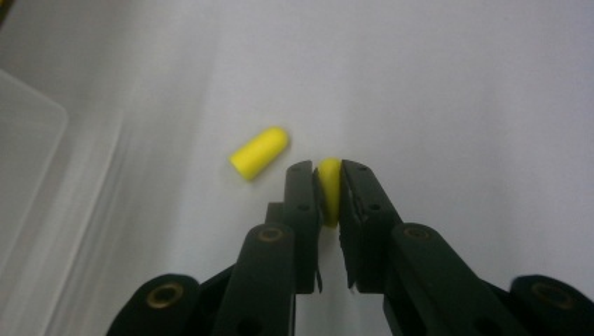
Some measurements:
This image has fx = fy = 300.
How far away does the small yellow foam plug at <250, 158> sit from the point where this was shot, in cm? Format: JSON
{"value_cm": 11.7}

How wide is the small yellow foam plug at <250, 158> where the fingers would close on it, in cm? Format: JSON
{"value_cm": 1.2}

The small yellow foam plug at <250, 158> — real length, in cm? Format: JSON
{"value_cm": 2.4}

